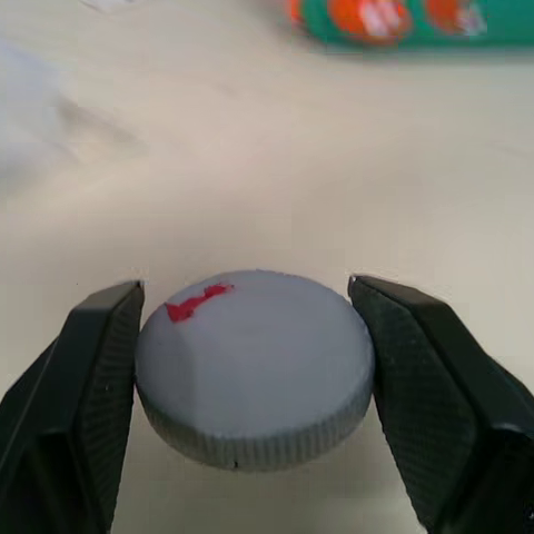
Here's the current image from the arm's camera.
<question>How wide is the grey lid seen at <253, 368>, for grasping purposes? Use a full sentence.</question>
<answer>Width-wise, the grey lid seen at <253, 368> comes in at 4.3 cm.</answer>
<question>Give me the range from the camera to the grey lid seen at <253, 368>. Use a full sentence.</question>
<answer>The camera depth at the grey lid seen at <253, 368> is 7.7 cm.</answer>
